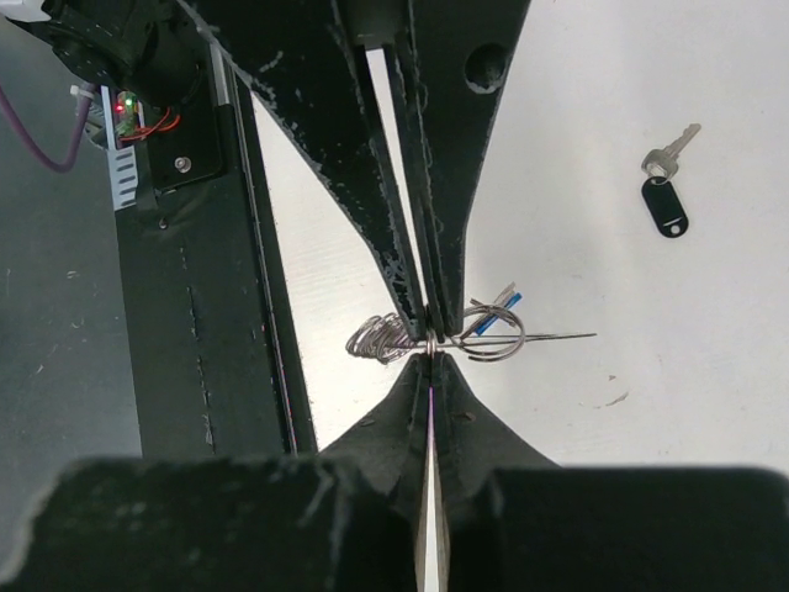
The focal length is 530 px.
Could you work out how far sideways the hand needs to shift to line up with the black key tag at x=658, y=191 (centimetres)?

From here, 16.5 centimetres right.

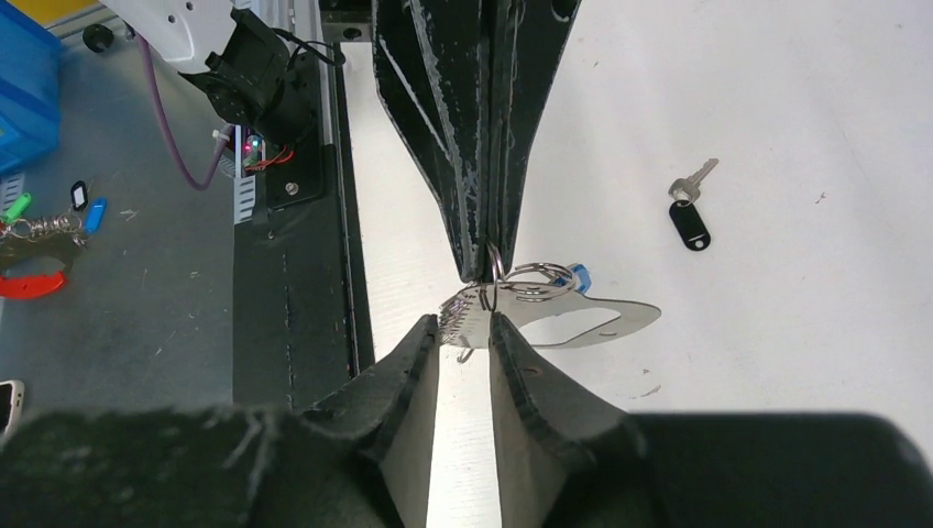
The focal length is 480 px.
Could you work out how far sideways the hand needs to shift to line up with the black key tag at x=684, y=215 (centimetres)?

From here, 18.9 centimetres right.

